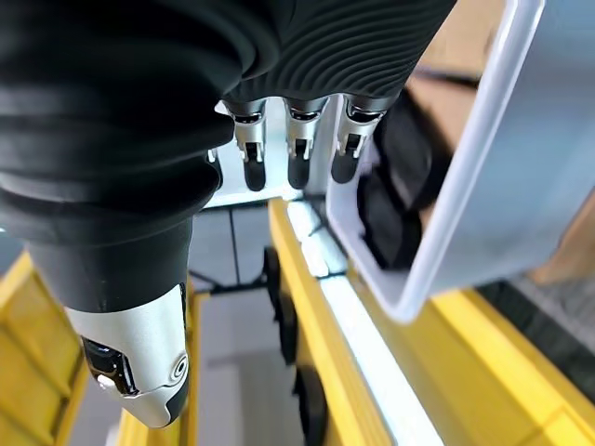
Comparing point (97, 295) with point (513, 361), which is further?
point (513, 361)

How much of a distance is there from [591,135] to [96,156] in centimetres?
54.6

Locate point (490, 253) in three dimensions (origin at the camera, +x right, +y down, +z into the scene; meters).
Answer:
(0.322, 0.024, 0.459)

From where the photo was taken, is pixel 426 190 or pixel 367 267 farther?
pixel 367 267

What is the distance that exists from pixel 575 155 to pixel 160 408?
21.17 inches

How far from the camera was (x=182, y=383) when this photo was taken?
8.4cm

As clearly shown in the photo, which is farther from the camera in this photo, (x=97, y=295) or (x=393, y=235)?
(x=393, y=235)

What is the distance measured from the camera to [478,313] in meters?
0.653

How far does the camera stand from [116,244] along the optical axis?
2.22 inches

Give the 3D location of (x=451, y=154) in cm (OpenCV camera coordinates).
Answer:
(23.7, -11.8, 41.6)

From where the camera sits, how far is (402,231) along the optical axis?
52.1cm

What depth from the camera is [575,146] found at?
14.71 inches

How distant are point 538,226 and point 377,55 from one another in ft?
1.712

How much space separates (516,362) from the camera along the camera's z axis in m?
0.573

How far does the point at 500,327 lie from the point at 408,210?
0.356 m

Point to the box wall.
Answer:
(469,158)

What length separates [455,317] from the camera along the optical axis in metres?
0.718

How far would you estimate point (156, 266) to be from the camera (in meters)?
0.064
